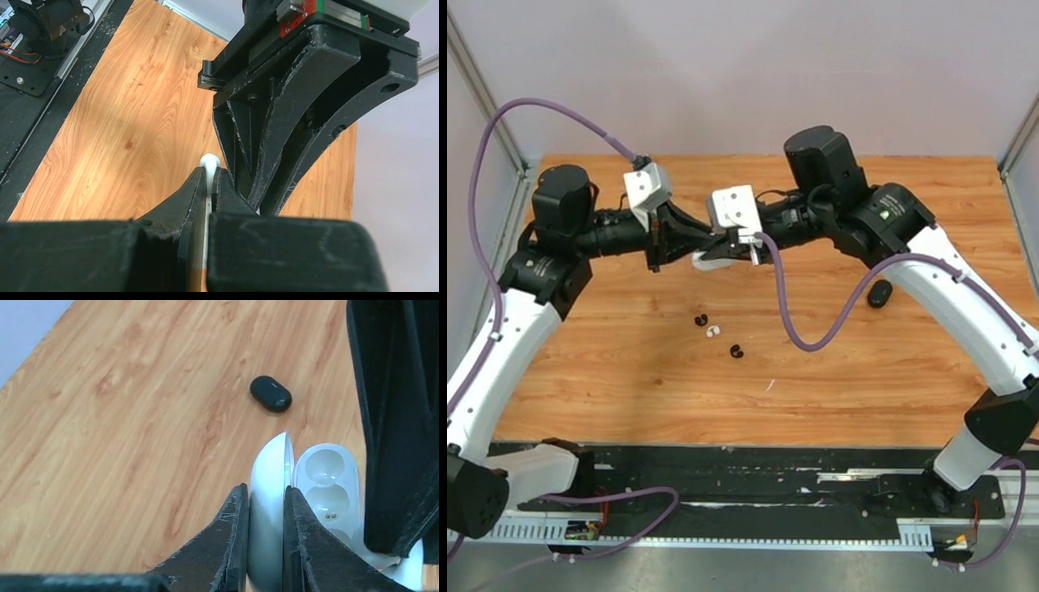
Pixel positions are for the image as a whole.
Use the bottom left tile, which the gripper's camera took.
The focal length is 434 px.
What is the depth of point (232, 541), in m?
0.096
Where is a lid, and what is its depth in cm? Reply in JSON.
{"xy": [271, 463], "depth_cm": 14.8}
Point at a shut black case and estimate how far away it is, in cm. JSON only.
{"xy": [271, 393], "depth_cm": 59.2}
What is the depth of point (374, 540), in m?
0.118
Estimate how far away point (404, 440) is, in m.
0.112
